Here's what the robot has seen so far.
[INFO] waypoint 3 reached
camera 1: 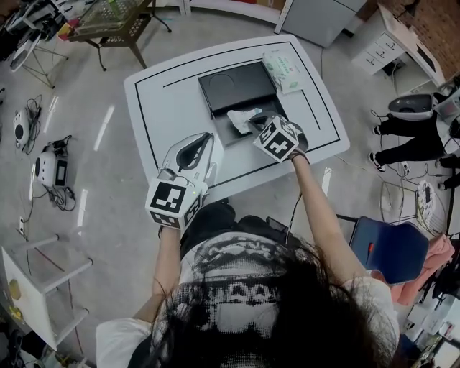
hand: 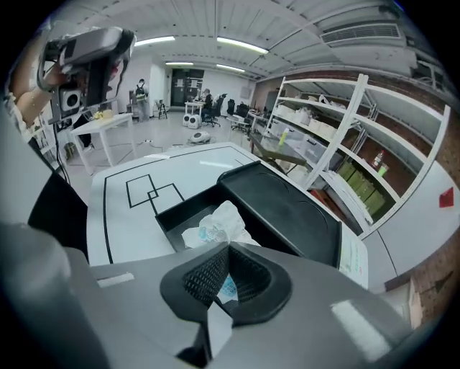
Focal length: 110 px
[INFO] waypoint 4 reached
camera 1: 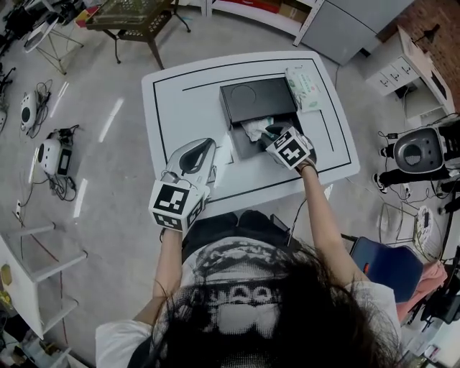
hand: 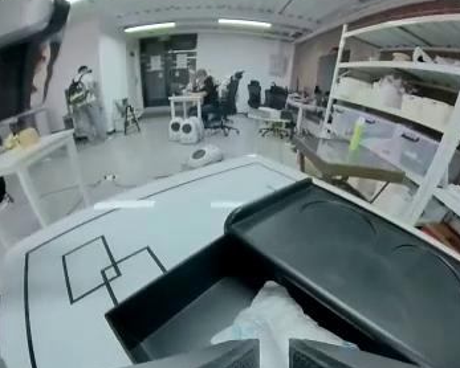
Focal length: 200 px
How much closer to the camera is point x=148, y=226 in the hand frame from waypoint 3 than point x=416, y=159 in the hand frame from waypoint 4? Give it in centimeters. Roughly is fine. 99
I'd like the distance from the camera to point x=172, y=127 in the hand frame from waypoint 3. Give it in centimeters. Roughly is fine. 296
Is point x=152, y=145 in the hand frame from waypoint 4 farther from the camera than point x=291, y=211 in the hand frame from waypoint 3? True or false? True
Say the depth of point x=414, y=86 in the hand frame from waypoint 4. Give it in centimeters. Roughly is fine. 157
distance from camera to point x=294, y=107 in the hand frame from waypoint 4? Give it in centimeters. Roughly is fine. 453
